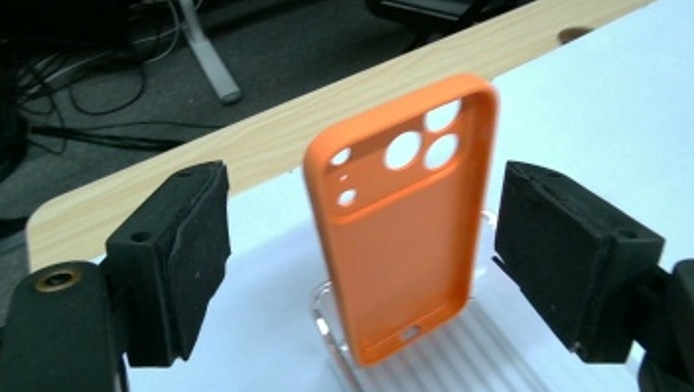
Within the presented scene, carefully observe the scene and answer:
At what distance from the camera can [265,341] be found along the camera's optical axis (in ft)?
0.822

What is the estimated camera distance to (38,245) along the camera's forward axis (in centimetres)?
32.3

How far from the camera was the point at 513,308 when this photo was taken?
0.257 m

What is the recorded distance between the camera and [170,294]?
2.93 inches

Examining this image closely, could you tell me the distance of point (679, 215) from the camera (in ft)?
0.954

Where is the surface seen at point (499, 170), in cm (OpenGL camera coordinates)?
(11.4, 1.9, -32.3)

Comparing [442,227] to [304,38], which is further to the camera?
[304,38]

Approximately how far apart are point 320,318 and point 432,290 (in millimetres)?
70

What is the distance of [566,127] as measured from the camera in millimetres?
346

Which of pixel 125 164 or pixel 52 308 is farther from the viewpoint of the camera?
pixel 125 164

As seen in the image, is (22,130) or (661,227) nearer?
(661,227)

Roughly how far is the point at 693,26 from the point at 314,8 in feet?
4.821

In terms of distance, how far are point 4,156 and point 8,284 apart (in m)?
0.410

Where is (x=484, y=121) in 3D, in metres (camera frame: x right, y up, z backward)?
(0.051, 0.028, -0.161)

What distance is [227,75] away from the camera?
1.402 m

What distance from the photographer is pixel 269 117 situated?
0.400m

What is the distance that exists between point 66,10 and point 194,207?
5.279ft

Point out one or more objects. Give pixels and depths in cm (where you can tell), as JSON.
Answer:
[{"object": "orange phone case", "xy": [403, 221], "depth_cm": 18.5}, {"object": "long clear ribbed tray", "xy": [470, 369]}]
